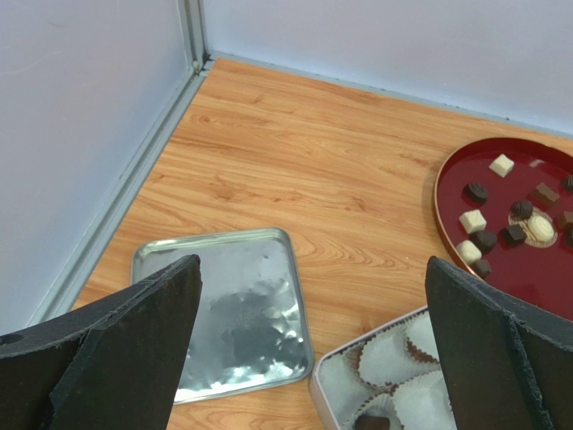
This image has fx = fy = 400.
Q: What distance is the loose chocolate at pixel (521, 211) from the camera at?
A: 21.3 inches
Q: How far are the surface at (224, 143) and the loose chocolate at pixel (521, 211) from each other?
A: 17.2 inches
Q: What's the straight distance from the surface at (191, 211) over to the surface at (406, 172)?
A: 12.3 inches
Q: Compute the norm of the vector from the surface at (128, 205) to the surface at (46, 357).
A: 19.8 inches
Q: From the camera's point of view, is the surface at (562, 396) or the surface at (128, 205) farther away?
A: the surface at (128, 205)
